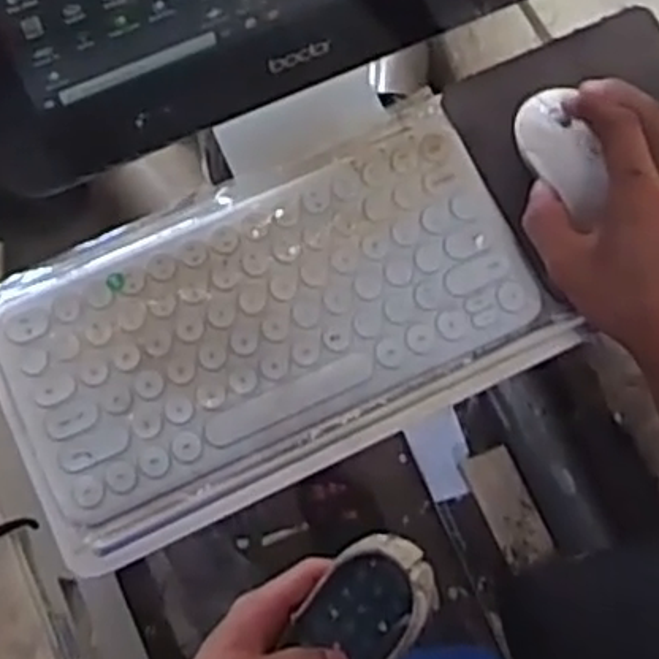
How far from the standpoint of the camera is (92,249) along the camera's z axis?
55.7cm

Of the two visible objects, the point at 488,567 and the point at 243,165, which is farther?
the point at 488,567

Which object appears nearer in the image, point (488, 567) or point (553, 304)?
point (553, 304)

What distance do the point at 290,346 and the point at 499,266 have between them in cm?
12.6

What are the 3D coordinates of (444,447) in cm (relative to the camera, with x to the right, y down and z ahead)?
(19.1, 19.7, 169.6)

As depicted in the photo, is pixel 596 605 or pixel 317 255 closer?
pixel 317 255

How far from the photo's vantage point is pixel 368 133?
598 mm

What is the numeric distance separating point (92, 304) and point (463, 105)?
0.842 ft

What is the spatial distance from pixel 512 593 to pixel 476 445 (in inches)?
9.71

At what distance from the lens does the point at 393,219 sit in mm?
564

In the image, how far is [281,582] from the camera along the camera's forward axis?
58.2cm

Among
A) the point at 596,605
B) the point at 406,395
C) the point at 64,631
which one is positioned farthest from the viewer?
the point at 596,605

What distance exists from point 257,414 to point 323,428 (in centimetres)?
3.7

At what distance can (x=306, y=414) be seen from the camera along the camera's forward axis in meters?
0.543

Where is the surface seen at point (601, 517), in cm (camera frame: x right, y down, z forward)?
(40.9, 28.3, 155.0)

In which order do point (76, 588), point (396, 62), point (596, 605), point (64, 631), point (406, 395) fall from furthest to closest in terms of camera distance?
point (396, 62) > point (596, 605) > point (76, 588) > point (64, 631) > point (406, 395)

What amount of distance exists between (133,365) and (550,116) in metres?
0.277

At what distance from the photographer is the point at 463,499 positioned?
166.5 centimetres

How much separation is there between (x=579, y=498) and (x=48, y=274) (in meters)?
1.193

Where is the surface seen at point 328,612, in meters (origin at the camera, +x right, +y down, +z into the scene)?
(-0.001, 0.157, 0.563)

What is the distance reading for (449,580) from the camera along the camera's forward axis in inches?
63.93

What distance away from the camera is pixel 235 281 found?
1.810 feet

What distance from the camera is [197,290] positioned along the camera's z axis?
54.8 centimetres
